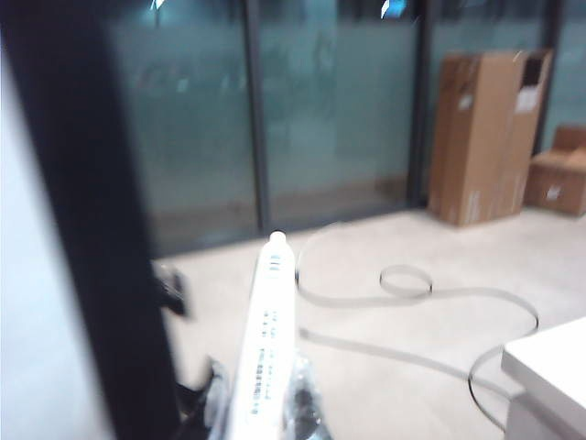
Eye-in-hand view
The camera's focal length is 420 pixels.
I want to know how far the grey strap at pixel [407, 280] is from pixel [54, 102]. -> 1.99 m
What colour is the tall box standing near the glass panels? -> The tall box is brown.
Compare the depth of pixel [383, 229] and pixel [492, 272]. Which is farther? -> pixel [383, 229]
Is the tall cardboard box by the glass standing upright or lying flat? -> Standing upright
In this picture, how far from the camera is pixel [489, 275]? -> 2.02 m
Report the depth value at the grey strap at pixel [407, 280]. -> 2.01 m
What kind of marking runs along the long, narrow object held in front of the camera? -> It has small dark printed markings running along its length.
